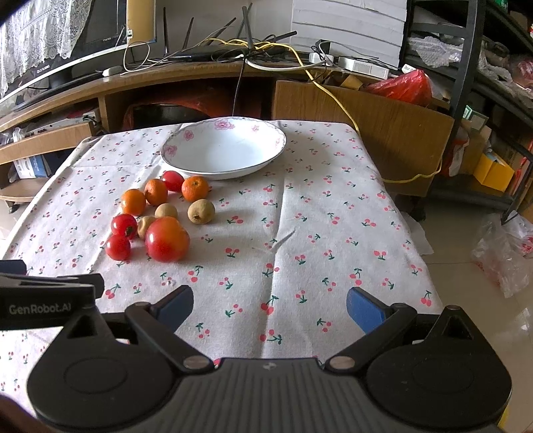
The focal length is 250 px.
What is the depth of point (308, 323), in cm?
19.1
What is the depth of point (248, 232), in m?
0.260
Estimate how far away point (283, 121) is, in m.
0.460
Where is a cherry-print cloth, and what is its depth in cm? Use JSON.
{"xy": [313, 226], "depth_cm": 26.8}
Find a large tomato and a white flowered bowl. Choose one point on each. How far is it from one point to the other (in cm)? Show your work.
Large tomato: at (167, 241), depth ≈ 21.0 cm
White flowered bowl: at (223, 148), depth ≈ 37.7 cm
Difference in the image plane ≈ 14.3 cm
Depth difference = 37.7 - 21.0 = 16.7 cm
Distance = sqrt(difference in the image plane^2 + depth difference^2) = sqrt(14.3^2 + 16.7^2) = 22.0 cm
